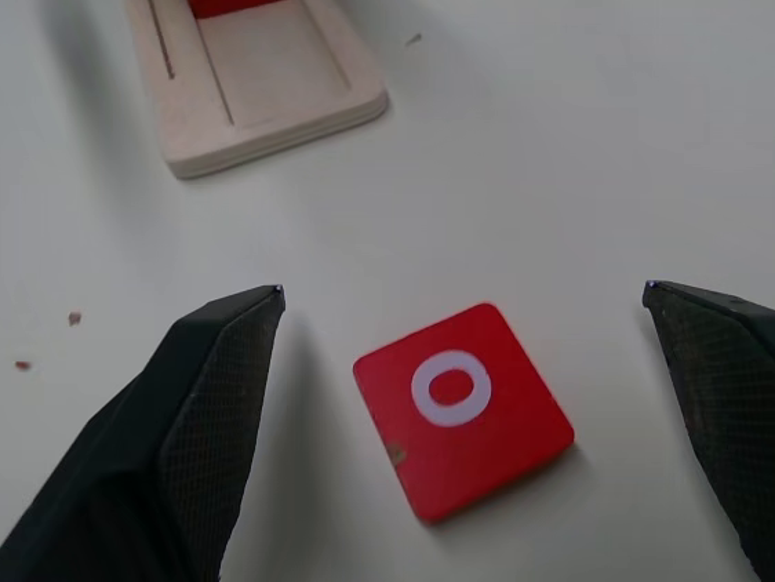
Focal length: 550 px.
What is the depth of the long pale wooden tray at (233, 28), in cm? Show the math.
True size ≈ 6.2 cm
Edges: (138, 52), (334, 3)
Size in pixels = √((334 − 138)² + (52 − 3)²) = 202 px
Depth = focal length × true size ÷ size in pixels = 550 × 6.2 ÷ 202 = 16.9 cm
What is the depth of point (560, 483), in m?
0.100
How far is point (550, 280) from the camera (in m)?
0.125
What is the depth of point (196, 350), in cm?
6.9
